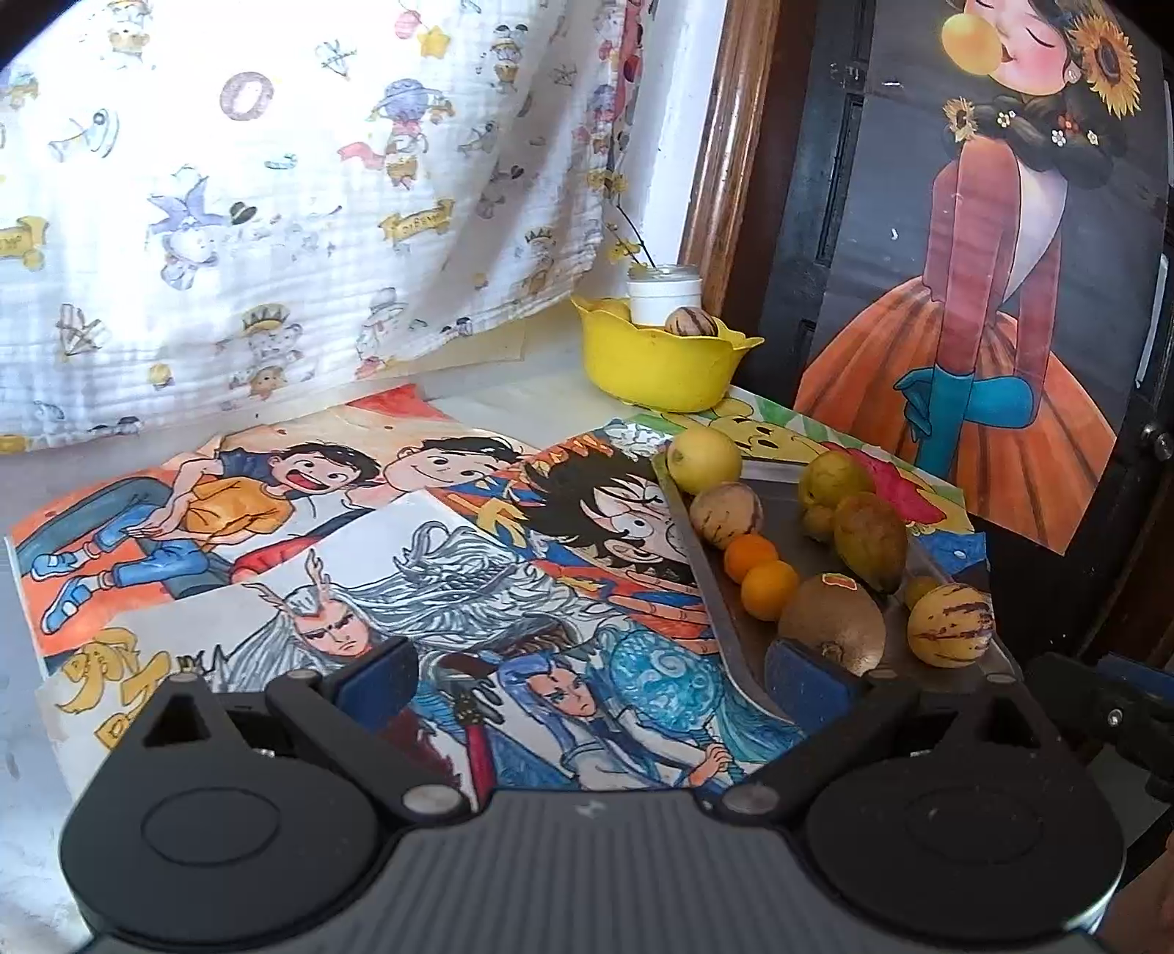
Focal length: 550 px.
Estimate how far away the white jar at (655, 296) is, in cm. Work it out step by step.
Actual size ≈ 7.5 cm
Endpoints: (629, 296), (701, 296)
Apparent size = 701 − 629 = 72 px
Depth = focal length × actual size ÷ apparent size = 550 × 7.5 ÷ 72 = 57.3 cm
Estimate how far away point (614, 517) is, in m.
0.365
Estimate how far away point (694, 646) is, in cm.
26.2
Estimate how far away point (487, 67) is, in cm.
31.4
